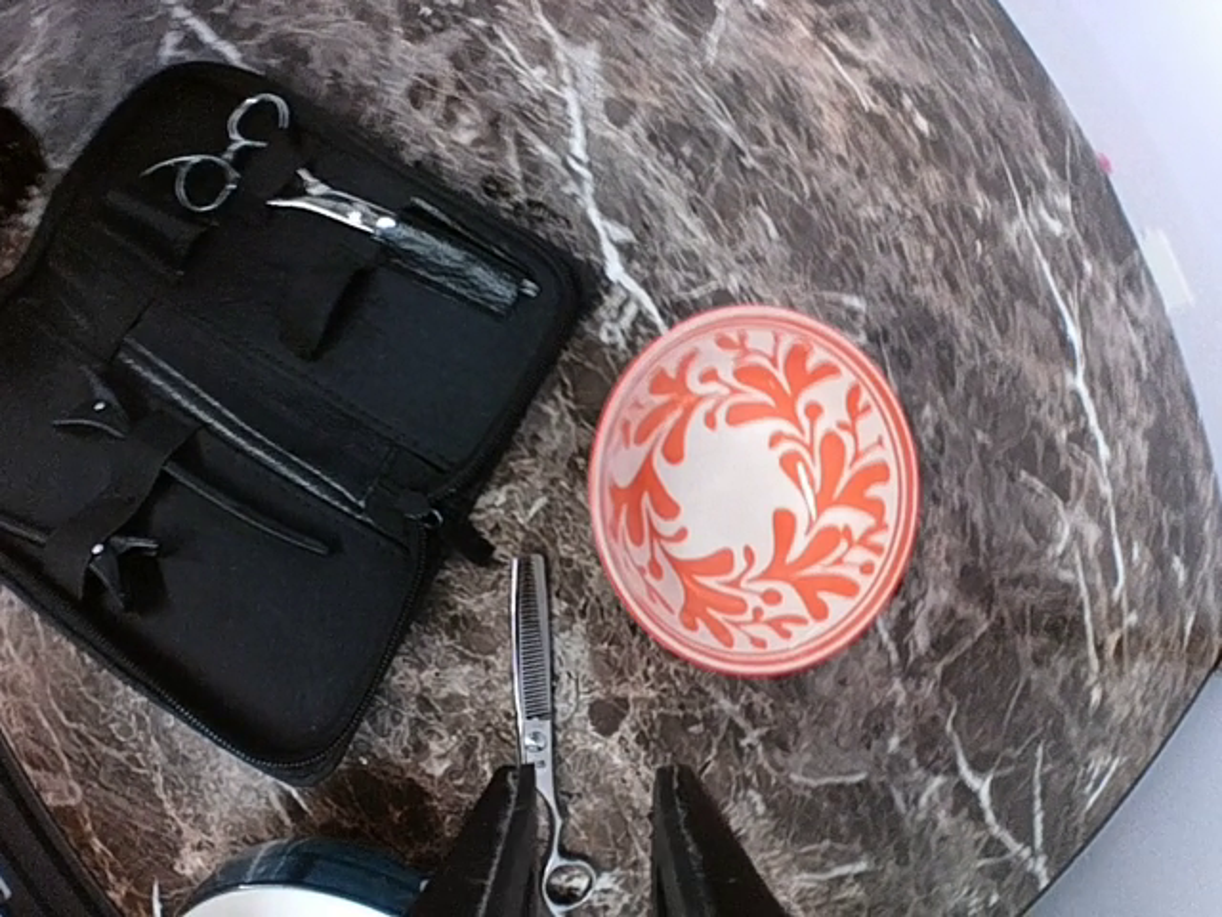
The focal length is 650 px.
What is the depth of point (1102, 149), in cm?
33.3
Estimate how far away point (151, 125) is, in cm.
20.6
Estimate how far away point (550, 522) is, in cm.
23.9
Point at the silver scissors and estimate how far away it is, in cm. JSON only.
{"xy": [569, 877], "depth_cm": 23.0}
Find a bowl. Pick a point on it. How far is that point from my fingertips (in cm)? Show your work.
Where the fingertips would meet: pixel (596, 792), depth ≈ 9.4 cm
Bowl: pixel (757, 488), depth ≈ 23.9 cm
Forward = object depth - fingertip depth = 23.9 - 9.4 = 14.5 cm
Right of the fingertips ≈ 6.1 cm
Down from the fingertips ≈ -4.2 cm
Straight-line distance = sqrt(forward^2 + right^2 + down^2) = sqrt(14.5^2 + 6.1^2 + (-4.2)^2) = 16.3 cm
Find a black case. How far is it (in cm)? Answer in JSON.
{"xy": [346, 392], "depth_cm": 21.9}
